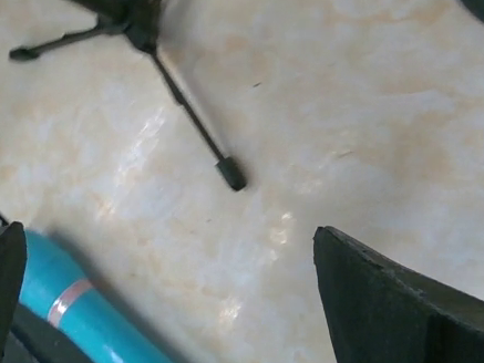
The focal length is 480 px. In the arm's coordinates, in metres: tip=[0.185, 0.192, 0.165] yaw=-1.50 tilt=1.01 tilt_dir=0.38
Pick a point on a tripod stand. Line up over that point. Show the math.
Tripod stand: at (124, 3)
Going straight down, the gripper lands at: (285, 218)
Offset right in the picture ≈ -0.085 m
Offset up in the picture ≈ 0.129 m
Picture right, in the arm's axes = (cos(yaw), sin(yaw)) = (cos(-1.50), sin(-1.50)) = (0.071, -0.997)
Picture up, in the arm's axes = (-sin(yaw), cos(yaw)) = (0.997, 0.071)
Move = offset right · picture right + offset up · picture up = -0.085 · (0.071, -0.997) + 0.129 · (0.997, 0.071) = (0.123, 0.094) m
New position = tip + move = (0.185, 0.192) + (0.123, 0.094) = (0.308, 0.286) m
Length of the move = √(0.123² + 0.094²) = 0.155 m
Lined up already (within 0.02 m)? 0.155 ≥ 0.02, so no
